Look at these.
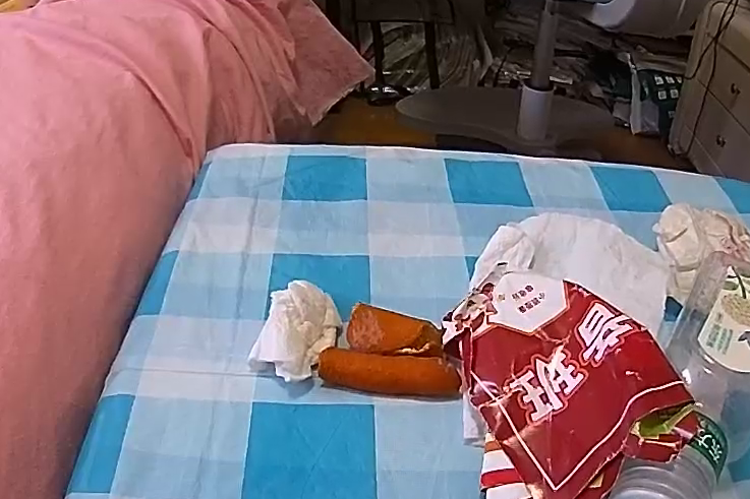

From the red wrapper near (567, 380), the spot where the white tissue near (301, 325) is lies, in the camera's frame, 12 centimeters left, 2 centimeters up and 5 centimeters forward.
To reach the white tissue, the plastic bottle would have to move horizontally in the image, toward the left.
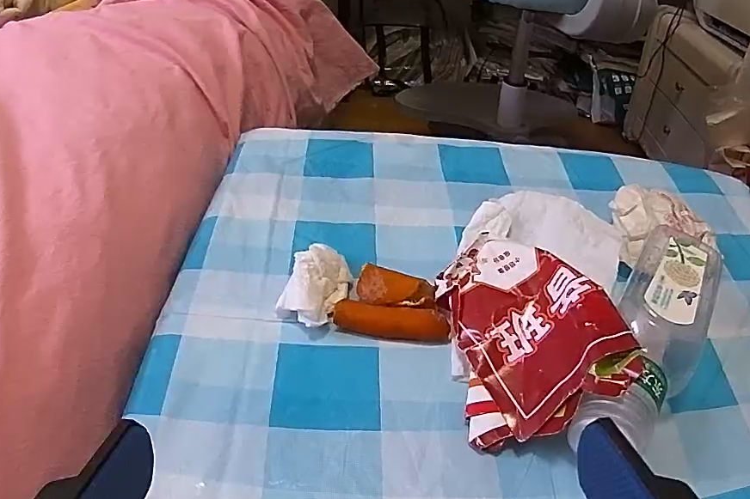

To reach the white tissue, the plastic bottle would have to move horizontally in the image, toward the left.
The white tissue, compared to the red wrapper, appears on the left side in the image.
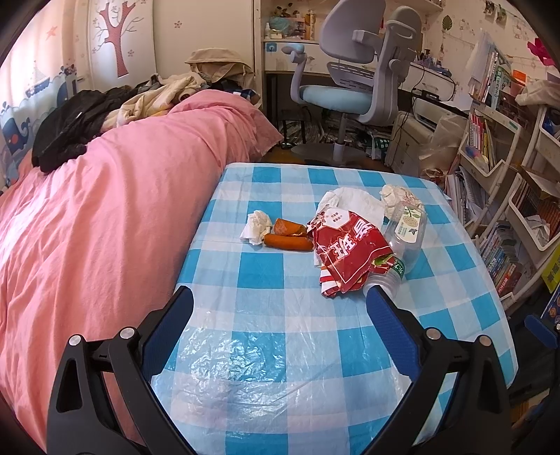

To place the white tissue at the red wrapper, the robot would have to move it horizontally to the right in the image.
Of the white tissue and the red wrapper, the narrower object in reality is the white tissue.
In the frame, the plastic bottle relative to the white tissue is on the right.
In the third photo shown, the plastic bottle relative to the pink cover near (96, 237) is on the right.
